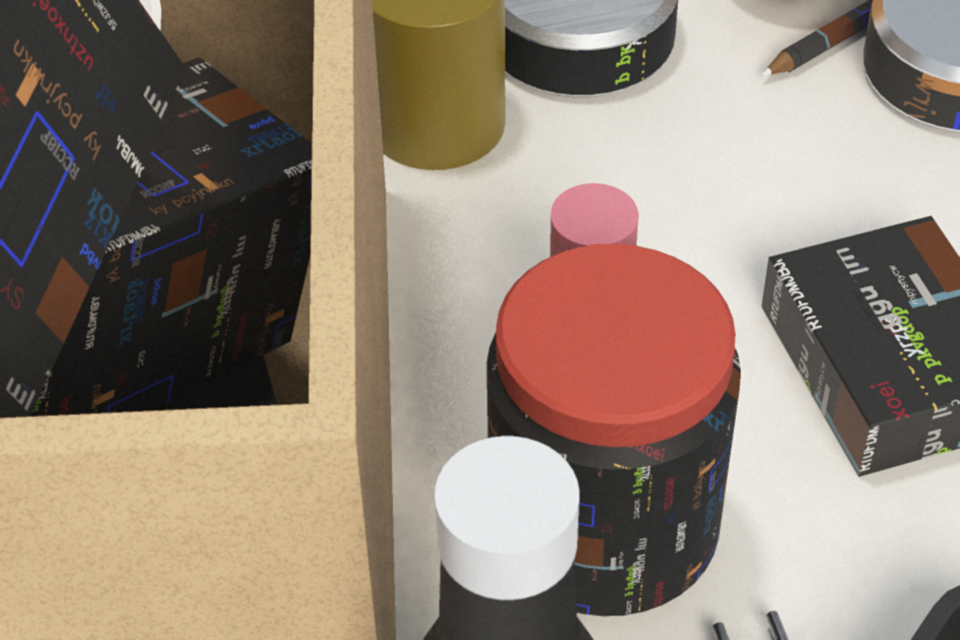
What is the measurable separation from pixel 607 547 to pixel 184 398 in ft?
0.505

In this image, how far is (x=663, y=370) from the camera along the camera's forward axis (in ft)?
1.878

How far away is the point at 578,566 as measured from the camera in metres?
0.615

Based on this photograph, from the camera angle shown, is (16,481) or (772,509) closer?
(16,481)

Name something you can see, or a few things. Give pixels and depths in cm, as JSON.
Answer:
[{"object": "box", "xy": [875, 338], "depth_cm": 68.3}]

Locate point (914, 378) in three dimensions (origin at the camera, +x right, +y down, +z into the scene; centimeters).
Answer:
(15.4, 2.1, 67.0)

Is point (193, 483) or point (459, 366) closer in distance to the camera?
point (193, 483)

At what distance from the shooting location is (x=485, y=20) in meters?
0.738

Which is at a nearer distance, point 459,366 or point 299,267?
point 299,267

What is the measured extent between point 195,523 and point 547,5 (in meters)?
0.418

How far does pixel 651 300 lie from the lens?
591mm

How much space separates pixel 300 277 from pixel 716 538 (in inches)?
6.60

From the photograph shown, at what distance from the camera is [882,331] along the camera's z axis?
0.685 metres

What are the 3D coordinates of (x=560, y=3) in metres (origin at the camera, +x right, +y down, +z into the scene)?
(0.034, -0.135, 0.803)

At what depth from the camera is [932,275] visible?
703 mm

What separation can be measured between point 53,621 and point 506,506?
0.455 feet

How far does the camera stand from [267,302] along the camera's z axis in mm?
637

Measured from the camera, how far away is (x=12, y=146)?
481 millimetres
